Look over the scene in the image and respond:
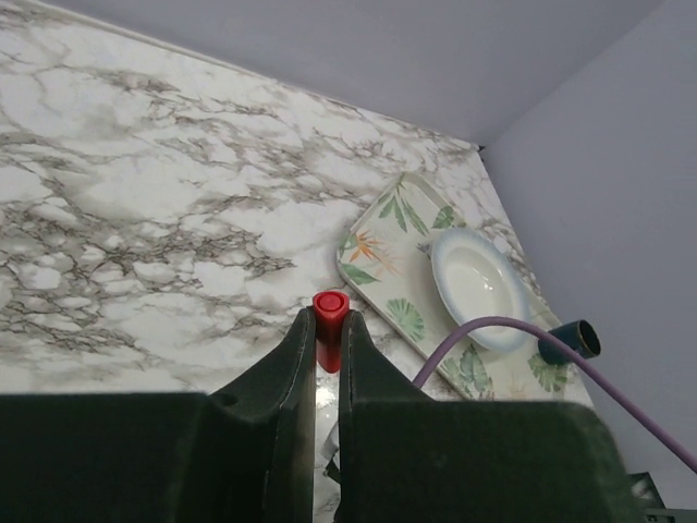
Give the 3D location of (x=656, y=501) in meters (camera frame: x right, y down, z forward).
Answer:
(0.527, 0.406, 0.731)

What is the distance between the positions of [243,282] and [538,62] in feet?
2.34

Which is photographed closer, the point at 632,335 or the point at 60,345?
the point at 60,345

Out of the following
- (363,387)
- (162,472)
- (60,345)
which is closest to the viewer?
(162,472)

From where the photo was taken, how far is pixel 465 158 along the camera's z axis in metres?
0.93

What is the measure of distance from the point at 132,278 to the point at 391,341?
0.32 metres

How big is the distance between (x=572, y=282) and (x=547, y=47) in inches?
17.83

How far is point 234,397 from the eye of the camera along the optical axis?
7.5cm

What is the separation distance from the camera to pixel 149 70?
1.784 feet

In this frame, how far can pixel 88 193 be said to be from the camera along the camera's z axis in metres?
0.43

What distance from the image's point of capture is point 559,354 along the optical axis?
2.354 ft

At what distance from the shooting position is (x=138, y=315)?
0.40 m

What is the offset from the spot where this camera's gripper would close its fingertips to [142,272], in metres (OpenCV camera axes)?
(-0.201, -0.013, 0.271)

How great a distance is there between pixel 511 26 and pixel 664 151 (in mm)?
349

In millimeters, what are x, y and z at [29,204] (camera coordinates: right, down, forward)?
(-297, -58, 390)

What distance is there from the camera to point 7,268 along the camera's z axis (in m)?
0.36

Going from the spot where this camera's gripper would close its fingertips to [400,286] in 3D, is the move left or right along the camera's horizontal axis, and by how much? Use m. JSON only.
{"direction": "right", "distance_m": 0.076}

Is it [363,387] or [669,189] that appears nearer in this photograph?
[363,387]

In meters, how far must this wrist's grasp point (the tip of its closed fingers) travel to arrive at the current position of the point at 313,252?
0.41

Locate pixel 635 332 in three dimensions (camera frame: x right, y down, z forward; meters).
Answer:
(0.517, 0.120, 0.768)

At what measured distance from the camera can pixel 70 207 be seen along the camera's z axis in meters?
0.41

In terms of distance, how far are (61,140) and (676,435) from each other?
988mm

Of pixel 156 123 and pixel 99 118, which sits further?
pixel 156 123

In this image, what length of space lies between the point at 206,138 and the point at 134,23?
0.18 meters

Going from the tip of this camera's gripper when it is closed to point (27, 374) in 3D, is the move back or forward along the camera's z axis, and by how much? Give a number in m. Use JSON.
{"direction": "forward", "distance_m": 0.183}

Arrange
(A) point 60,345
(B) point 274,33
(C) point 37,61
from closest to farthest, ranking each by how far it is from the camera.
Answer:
(A) point 60,345 → (C) point 37,61 → (B) point 274,33

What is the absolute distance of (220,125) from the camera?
0.57 meters
